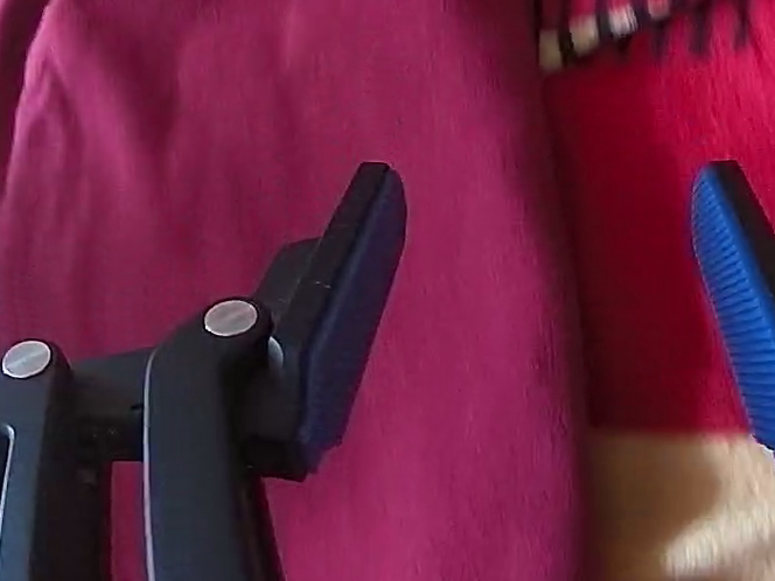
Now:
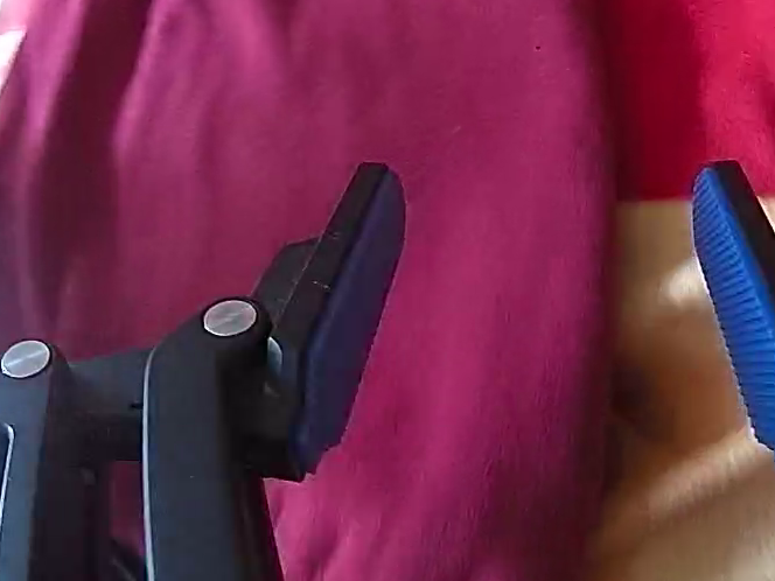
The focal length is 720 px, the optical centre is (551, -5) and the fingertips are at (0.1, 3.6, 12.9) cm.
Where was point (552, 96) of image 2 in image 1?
[499, 294]
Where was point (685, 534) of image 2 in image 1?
out of view
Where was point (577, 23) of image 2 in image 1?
[527, 183]
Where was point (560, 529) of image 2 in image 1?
out of view
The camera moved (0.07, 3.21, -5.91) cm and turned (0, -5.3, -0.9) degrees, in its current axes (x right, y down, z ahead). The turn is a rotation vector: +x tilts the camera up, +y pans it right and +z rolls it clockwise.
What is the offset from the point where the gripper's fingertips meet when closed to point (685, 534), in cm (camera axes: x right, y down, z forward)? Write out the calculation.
Match in image 1: out of view, so can't triangulate
Depth ≈ 12.6 cm
Right of the camera ≈ 3.0 cm
Down from the camera ≈ 12.1 cm
Offset = (right, down, depth) - fingertips = (3.0, 12.1, 12.6) - (0.1, 3.6, 12.9) = (2.9, 8.5, -0.3) cm
Would closing now pinch that exact spot? no
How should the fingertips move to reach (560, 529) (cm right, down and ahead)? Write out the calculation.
Match in image 1: out of view, so can't triangulate
Depth ≈ 12.8 cm
Right of the camera ≈ 0.2 cm
Down from the camera ≈ 11.9 cm
Offset = (right, down, depth) - fingertips = (0.2, 11.9, 12.8) - (0.1, 3.6, 12.9) = (0.1, 8.3, -0.1) cm
Would closing now pinch that exact spot? no
